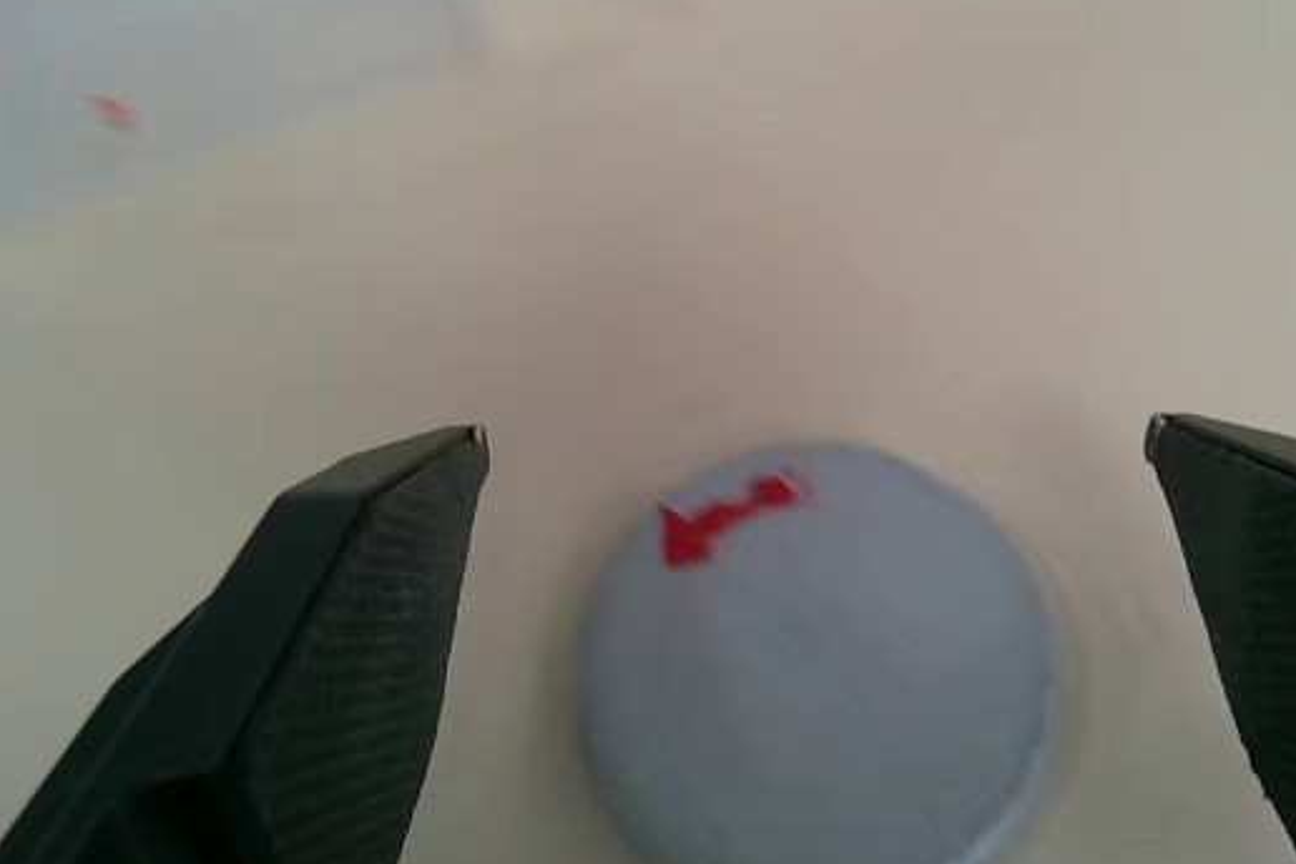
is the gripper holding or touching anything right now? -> no, its fingers are open and empty
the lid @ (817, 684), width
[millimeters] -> Measured across, the lid @ (817, 684) comes to 49 millimetres.
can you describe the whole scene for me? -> two dark gripper fingers reach in from the left and right over a pale beige surface. between them is a round grey-blue disc, maybe a lid, with a red arrow-like mark near its edge. the background is blurry, with a pale bluish area and a small reddish mark in the top left corner.
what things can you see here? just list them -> a round grey-blue disc with a red arrow, a pale surface, two dark gripper fingers
